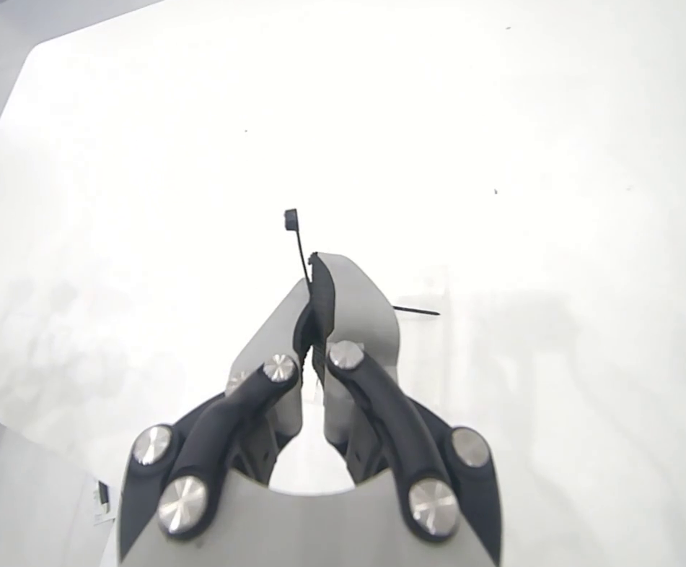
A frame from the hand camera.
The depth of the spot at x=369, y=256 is twenty-five centimetres.
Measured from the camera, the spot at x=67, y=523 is one hundred fourteen centimetres away.
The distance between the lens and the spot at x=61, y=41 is fifty-two centimetres.
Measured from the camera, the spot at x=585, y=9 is twenty-four centimetres away.
